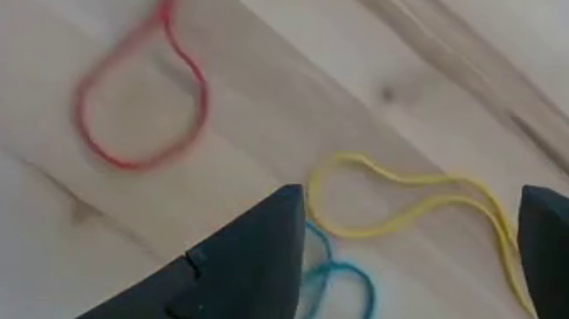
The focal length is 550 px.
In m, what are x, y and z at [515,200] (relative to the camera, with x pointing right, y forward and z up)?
(0.103, 0.235, -0.018)

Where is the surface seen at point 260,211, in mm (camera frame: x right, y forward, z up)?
(-4, 94, -9)

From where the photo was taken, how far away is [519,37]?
233 millimetres

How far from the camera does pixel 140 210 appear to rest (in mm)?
202

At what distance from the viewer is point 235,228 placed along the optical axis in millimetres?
88

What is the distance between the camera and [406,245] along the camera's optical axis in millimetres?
224

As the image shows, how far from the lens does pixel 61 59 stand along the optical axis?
0.195 m

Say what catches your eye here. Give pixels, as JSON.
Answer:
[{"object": "yellow band", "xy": [422, 200]}]

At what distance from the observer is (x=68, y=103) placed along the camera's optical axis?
196mm

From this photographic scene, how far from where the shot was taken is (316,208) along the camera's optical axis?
21.5 cm

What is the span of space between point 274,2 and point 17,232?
4.61 inches

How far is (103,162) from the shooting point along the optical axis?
0.199 m

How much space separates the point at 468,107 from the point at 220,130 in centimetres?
10.5

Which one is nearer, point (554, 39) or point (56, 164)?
point (56, 164)

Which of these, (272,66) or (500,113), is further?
(500,113)

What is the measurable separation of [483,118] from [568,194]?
58mm
